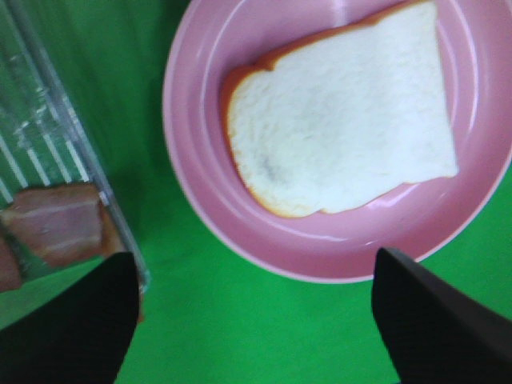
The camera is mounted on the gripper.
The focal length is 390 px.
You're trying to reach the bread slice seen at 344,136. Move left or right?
right

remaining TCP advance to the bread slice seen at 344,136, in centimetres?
~11.3 cm

